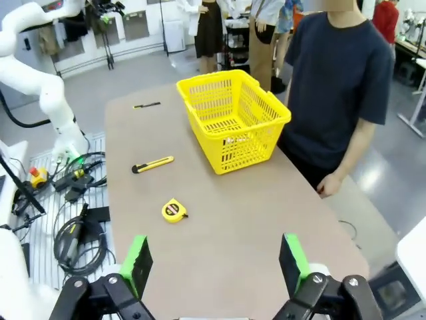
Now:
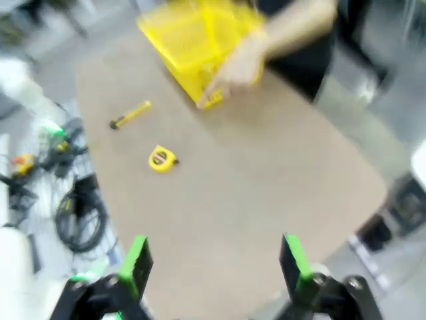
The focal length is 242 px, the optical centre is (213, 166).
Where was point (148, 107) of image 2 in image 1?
[169, 162]
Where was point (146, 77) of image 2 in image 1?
[172, 133]
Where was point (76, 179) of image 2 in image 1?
[85, 207]
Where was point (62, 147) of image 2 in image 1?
[78, 174]
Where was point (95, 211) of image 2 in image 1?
[97, 242]
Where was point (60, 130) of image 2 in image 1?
[80, 158]
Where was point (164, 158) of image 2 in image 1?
[176, 210]
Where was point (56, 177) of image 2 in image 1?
[66, 200]
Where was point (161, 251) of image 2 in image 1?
[157, 290]
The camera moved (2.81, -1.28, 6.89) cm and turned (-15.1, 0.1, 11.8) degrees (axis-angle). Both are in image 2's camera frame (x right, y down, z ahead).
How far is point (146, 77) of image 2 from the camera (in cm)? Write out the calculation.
In image 1: (172, 133)
Lens distortion: too large to triangulate
Depth by eye: about 78.5 cm
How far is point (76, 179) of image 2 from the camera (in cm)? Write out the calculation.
In image 1: (85, 207)
Lens distortion: too large to triangulate
Depth by eye: about 78.7 cm
